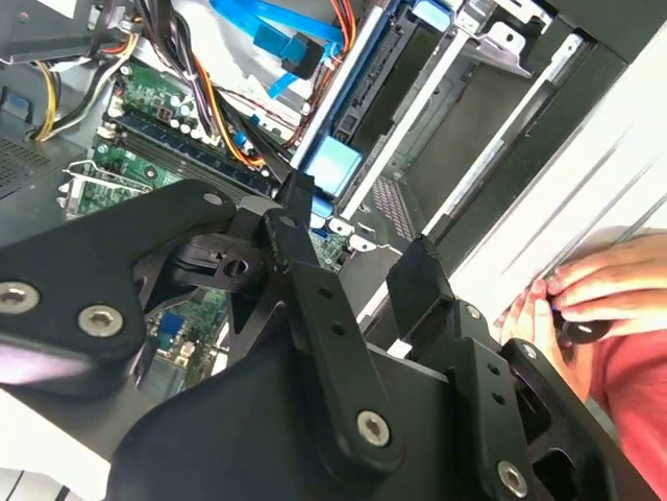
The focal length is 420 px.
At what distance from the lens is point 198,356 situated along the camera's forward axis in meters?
0.437

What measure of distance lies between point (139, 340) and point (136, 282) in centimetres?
1.9

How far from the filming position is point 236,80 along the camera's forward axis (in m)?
0.342

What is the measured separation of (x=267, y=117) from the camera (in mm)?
298

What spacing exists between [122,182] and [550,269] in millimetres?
429

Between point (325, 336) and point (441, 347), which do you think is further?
point (441, 347)

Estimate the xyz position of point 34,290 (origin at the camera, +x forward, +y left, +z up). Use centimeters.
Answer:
(6.1, 4.4, -0.6)

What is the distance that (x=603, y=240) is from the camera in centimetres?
41.3

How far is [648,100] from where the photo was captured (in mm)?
347

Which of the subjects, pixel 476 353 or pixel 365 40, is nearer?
pixel 476 353

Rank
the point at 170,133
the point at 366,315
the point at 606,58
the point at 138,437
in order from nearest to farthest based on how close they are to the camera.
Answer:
the point at 138,437 < the point at 606,58 < the point at 366,315 < the point at 170,133

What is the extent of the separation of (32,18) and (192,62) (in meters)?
0.085

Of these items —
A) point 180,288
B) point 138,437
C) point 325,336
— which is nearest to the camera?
point 138,437

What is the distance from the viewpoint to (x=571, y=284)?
0.403 m

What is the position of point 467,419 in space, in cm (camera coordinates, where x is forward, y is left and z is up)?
(7.6, -2.5, -3.2)

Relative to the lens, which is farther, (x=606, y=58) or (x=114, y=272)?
(x=606, y=58)

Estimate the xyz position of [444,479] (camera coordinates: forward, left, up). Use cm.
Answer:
(6.7, -1.9, -3.8)

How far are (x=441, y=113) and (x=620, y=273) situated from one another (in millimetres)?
216

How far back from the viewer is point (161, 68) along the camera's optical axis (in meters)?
0.328

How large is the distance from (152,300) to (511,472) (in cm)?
7.9

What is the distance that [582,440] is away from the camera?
90 mm

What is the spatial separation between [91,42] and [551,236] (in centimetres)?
41.8

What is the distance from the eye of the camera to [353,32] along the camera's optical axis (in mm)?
241
